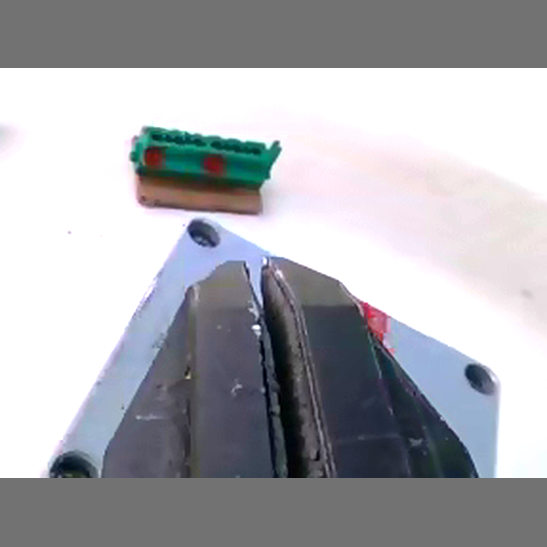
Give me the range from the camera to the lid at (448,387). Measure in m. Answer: 0.167
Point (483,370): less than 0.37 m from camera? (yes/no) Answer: Yes.
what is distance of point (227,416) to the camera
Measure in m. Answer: 0.065
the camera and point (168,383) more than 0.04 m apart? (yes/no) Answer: Yes.
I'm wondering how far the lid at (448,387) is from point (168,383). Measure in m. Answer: 0.107
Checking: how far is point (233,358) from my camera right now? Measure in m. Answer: 0.071
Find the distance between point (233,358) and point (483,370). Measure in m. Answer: 0.116
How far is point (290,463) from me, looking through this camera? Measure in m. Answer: 0.067
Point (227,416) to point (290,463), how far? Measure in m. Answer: 0.007
